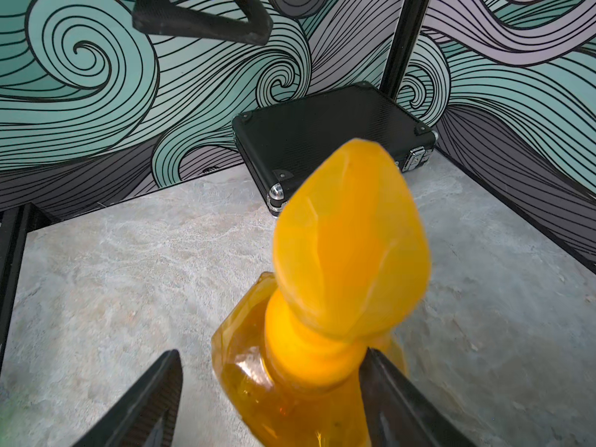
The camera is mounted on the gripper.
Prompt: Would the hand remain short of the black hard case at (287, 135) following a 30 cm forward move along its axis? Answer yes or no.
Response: yes

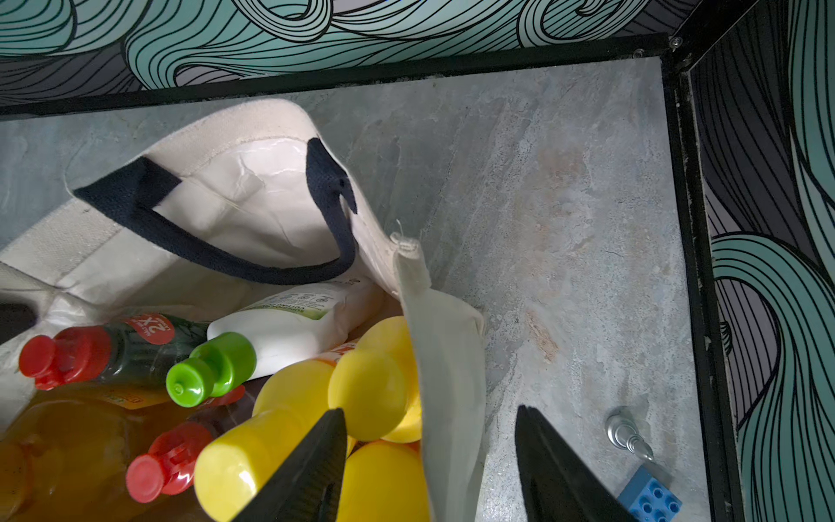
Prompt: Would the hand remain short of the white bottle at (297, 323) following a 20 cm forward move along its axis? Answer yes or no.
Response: no

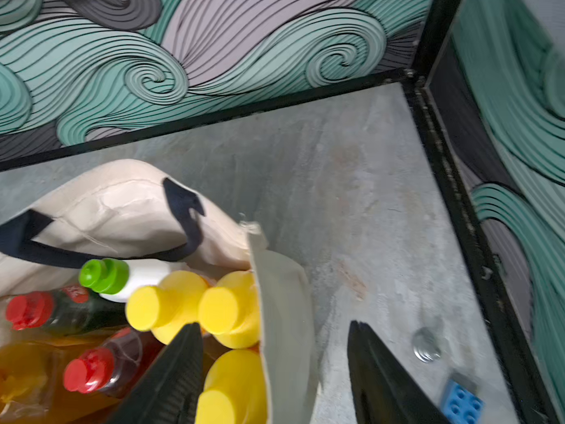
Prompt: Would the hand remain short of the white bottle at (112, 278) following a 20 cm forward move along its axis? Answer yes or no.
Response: no

